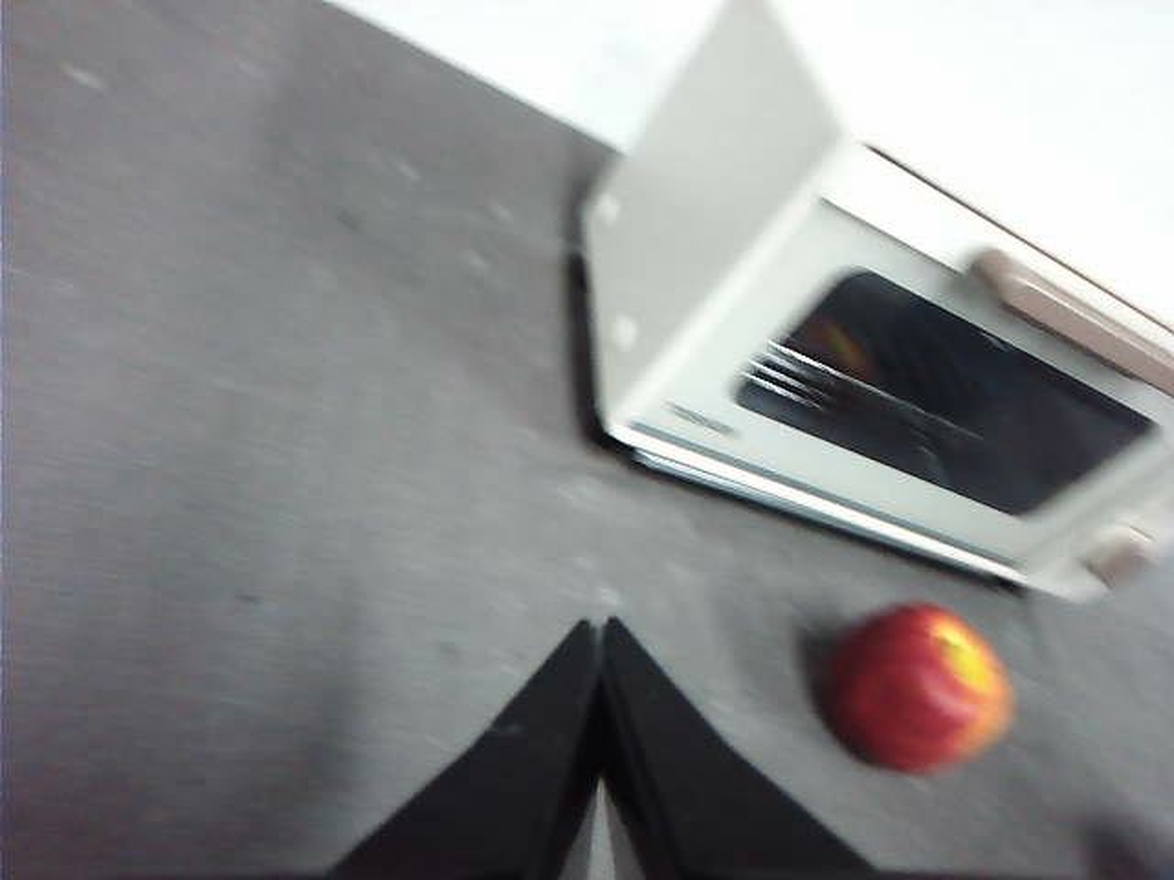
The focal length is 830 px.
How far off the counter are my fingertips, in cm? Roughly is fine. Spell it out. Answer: seventeen centimetres
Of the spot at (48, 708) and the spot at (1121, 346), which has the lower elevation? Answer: the spot at (48, 708)
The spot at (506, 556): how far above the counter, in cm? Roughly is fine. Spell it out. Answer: zero centimetres
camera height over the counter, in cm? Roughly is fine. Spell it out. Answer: twenty-six centimetres
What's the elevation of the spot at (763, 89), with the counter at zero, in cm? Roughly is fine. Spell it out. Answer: eighteen centimetres
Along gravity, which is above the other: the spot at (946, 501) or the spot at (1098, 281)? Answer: the spot at (1098, 281)
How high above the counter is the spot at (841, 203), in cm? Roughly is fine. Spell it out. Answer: eighteen centimetres
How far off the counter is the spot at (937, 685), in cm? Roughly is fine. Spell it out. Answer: six centimetres
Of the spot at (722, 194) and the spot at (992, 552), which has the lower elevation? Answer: the spot at (992, 552)
